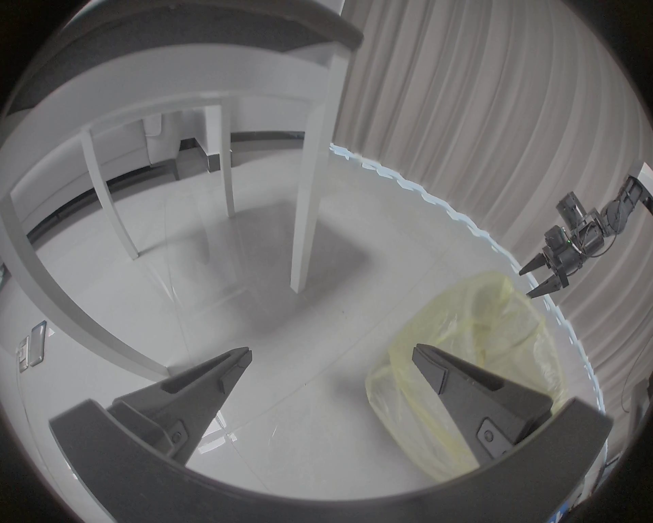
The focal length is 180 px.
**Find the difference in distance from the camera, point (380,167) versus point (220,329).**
1.046 m.

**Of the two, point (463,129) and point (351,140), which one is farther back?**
Point (351,140).

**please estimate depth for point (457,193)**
1.003 m.

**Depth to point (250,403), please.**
0.228 m.

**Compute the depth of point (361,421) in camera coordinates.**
0.238 m.

